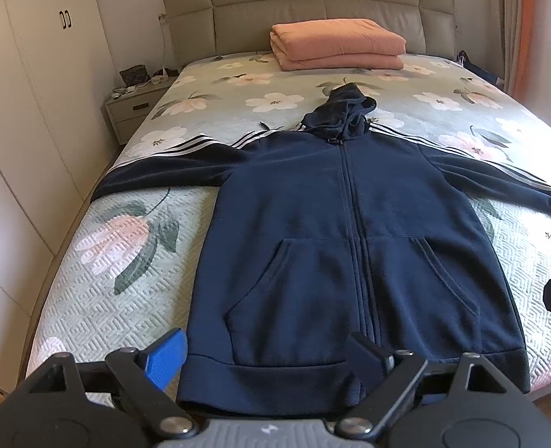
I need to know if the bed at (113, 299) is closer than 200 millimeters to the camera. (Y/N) N
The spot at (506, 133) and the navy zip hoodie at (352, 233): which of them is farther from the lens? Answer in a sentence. Of the spot at (506, 133) and the navy zip hoodie at (352, 233), the one with the larger depth is the spot at (506, 133).
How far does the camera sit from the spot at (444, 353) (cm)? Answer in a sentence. From where the picture was taken, the spot at (444, 353) is about 32.5 centimeters away.
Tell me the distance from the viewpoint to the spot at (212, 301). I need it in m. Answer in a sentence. Measured from the camera, the spot at (212, 301) is 0.407 meters away.
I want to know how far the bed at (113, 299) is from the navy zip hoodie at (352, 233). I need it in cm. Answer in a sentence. The 3D distance between the bed at (113, 299) and the navy zip hoodie at (352, 233) comes to 40.6 centimeters.
